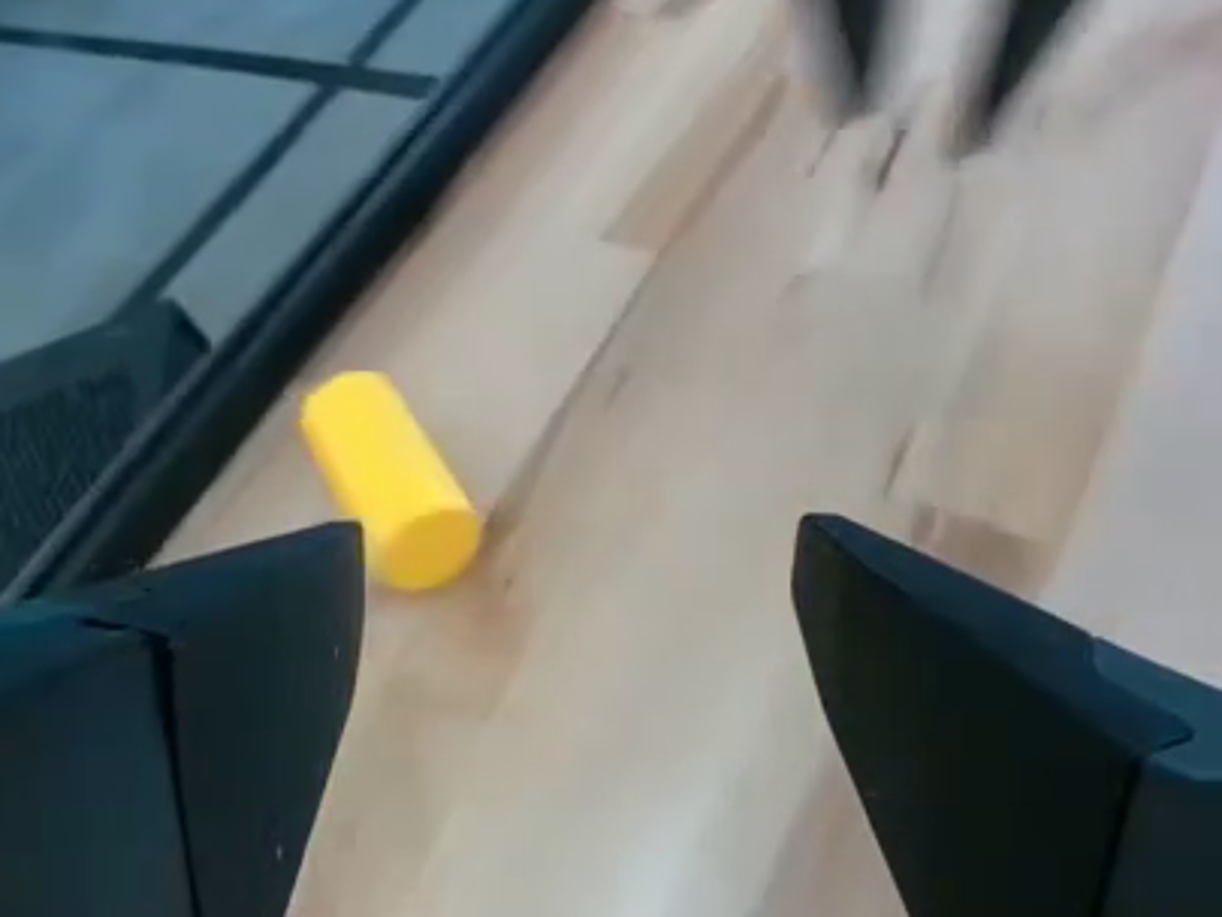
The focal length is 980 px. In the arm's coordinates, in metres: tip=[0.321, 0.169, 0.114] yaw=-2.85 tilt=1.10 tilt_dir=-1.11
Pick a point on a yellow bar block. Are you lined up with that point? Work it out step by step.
Yellow bar block: pixel (393, 487)
Going straight down, the gripper lands at: (735, 873)
Offset right in the image ≈ -0.070 m
Offset up in the image ≈ 0.094 m
Image right, in the arm's axes = (cos(yaw), sin(yaw)) = (cos(-2.85), sin(-2.85)) = (-0.958, -0.287)
Image up, in the arm's axes = (-sin(yaw), cos(yaw)) = (0.287, -0.958)
Move = offset right × image right + offset up × image up = -0.070 × (-0.958, -0.287) + 0.094 × (0.287, -0.958) = (0.094, -0.070) m
New position = tip + move = (0.321, 0.169) + (0.094, -0.070) = (0.415, 0.099) m
Distance to move = √(0.094² + (-0.070)²) = 0.117 m
Lined up (within 0.02 m)? 0.117 ≥ 0.02, so no
